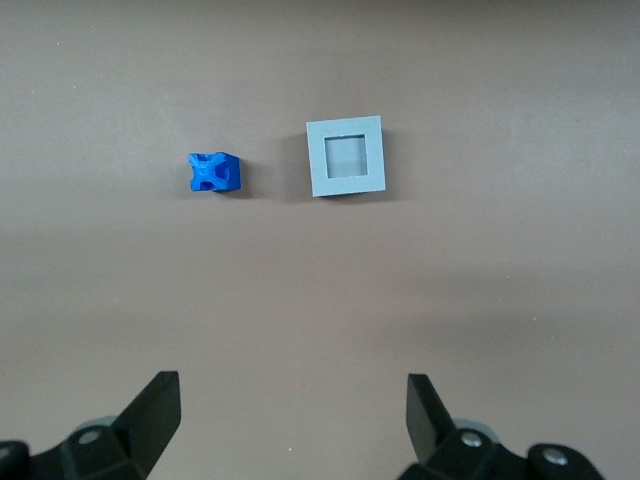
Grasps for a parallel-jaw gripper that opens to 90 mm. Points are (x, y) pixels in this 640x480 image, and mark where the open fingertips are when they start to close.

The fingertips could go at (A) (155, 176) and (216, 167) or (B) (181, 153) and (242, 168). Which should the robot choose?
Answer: B

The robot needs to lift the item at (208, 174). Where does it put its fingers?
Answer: [[209, 142], [220, 201]]

